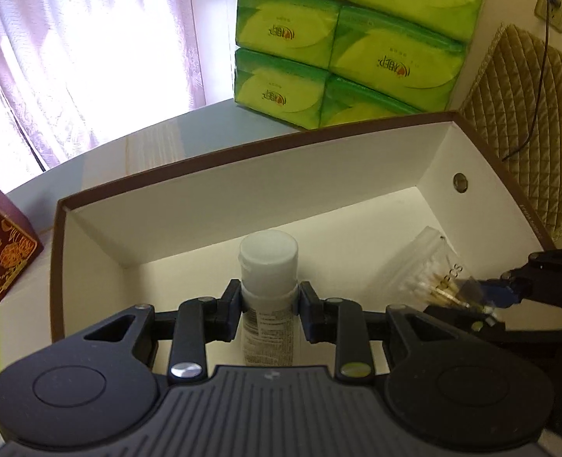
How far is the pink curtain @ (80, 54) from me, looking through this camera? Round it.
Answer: 29 inches
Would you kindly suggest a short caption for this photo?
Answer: Gripper holding a white cylinder over an open box
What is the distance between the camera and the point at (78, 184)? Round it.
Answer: 12 inches
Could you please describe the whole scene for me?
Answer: A black gripper holds a white cylindrical item with printed text on its lower part, over an open white box with brown edges. On the right, another black device is near a clear, crinkly plastic item. Green packages are stacked behind the box, and a sheer curtain hangs in front of a bright window at the upper left.
